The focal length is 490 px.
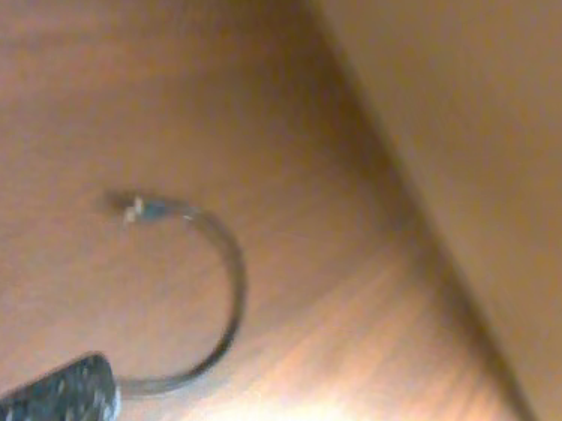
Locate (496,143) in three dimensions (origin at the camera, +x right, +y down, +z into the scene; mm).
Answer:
(289, -91, 618)

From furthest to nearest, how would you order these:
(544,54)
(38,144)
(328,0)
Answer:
1. (328,0)
2. (544,54)
3. (38,144)

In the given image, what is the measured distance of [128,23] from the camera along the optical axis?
0.500 m

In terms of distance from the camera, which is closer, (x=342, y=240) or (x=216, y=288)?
(x=216, y=288)

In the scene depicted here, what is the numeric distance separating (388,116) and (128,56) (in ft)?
1.244

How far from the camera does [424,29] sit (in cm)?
63.8

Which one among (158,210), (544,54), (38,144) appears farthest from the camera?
(544,54)

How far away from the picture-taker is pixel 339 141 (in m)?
0.644

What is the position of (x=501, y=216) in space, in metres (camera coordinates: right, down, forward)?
(0.308, 0.008, 0.644)

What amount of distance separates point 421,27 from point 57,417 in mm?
664

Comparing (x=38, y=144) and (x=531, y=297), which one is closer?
(x=38, y=144)

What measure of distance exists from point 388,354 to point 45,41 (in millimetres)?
459

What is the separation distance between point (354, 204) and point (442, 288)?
0.190m

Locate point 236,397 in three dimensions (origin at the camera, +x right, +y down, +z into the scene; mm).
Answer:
(-37, 159, 422)

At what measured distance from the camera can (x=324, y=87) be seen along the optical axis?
2.185 ft

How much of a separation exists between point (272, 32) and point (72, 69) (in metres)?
0.277

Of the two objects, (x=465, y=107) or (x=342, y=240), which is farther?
(x=465, y=107)

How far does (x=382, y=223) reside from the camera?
2.094 ft

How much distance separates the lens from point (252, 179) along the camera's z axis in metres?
0.526

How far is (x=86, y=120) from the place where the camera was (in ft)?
1.430

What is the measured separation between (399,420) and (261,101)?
1.300 feet

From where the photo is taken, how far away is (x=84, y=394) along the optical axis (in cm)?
9.1

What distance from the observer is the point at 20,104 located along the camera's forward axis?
40.8 centimetres
